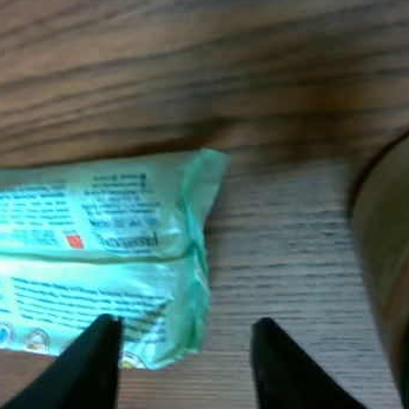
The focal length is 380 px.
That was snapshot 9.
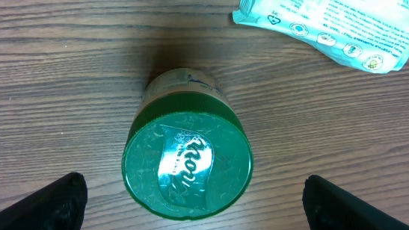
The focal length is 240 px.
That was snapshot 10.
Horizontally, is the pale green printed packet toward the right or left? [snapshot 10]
Right
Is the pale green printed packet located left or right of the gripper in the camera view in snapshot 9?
Left
